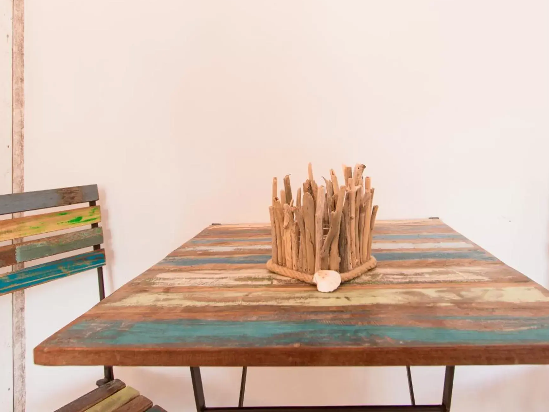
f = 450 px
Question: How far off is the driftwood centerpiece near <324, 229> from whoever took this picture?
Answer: 85.7 centimetres.

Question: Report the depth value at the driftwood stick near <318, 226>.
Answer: 78.2 centimetres.

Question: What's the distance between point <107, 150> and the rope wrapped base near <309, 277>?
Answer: 89.0 centimetres.

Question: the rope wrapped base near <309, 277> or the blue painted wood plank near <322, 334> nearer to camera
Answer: The blue painted wood plank.

